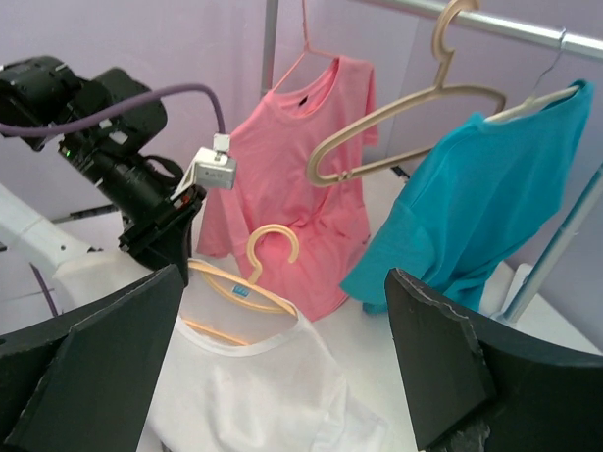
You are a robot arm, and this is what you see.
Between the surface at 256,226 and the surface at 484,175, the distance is 408 millimetres.
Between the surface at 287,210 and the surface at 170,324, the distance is 667 millimetres.
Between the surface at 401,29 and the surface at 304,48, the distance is 262 millimetres.
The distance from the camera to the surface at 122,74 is 363 millimetres.
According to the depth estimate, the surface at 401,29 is 904 millimetres from the camera.
